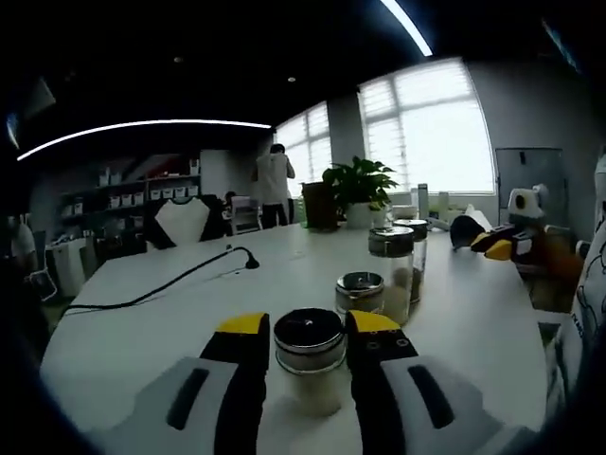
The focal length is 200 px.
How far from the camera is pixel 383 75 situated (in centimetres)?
212.6

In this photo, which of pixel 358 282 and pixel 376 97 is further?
pixel 376 97

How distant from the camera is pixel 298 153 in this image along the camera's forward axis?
12.603 ft

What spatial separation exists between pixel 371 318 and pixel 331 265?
0.403 m

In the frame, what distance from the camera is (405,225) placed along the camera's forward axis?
25.0cm

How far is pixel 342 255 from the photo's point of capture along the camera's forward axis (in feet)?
1.845

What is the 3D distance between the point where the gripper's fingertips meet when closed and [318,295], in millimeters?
221

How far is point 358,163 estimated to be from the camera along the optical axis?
980 millimetres

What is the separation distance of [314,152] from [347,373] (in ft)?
12.054

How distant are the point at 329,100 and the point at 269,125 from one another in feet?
5.470

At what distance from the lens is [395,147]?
2.357 m

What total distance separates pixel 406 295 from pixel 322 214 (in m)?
0.888

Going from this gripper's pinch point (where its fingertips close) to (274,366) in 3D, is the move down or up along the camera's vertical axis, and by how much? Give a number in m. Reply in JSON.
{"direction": "down", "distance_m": 0.097}

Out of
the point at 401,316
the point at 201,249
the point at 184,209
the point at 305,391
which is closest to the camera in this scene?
the point at 305,391

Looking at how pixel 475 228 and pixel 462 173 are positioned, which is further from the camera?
pixel 462 173

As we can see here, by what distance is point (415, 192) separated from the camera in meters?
1.718

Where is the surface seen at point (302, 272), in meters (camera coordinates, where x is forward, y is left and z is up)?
(0.454, 0.015, -0.110)

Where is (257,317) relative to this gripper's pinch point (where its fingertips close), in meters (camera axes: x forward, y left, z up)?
(-0.035, 0.023, 0.004)

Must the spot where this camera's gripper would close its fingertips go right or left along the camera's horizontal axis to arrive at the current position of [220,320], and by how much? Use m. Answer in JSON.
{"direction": "left", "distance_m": 0.131}

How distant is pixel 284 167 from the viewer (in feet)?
8.957

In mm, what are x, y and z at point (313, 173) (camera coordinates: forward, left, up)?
(3621, -92, 949)

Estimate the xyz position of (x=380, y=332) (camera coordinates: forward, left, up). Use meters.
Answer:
(0.072, -0.030, -0.046)

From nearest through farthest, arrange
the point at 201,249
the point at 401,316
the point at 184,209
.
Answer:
the point at 401,316
the point at 201,249
the point at 184,209

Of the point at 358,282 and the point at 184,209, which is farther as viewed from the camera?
the point at 184,209

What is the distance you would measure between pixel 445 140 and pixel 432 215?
4.891ft

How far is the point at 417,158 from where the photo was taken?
7.063ft

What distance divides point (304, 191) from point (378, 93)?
2.361m
